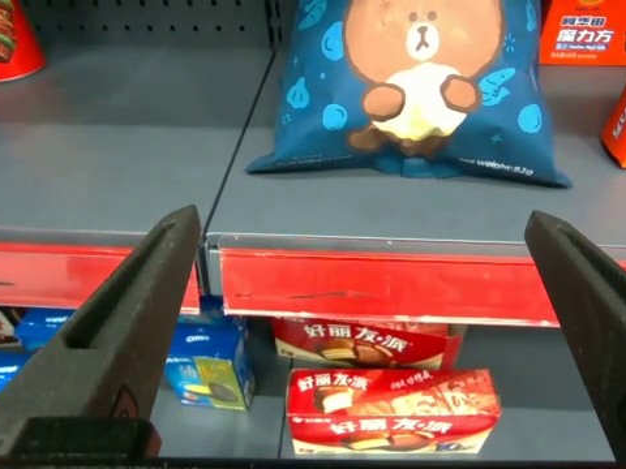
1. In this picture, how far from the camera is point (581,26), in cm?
Roughly 37.5 cm.
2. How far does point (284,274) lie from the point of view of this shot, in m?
0.247 m from the camera.
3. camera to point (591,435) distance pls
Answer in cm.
The depth is 53.9 cm.
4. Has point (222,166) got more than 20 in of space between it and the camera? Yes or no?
No.
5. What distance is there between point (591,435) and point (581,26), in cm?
The distance is about 50.3 cm.
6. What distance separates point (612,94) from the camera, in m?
Point (612,94) sits about 0.351 m away.
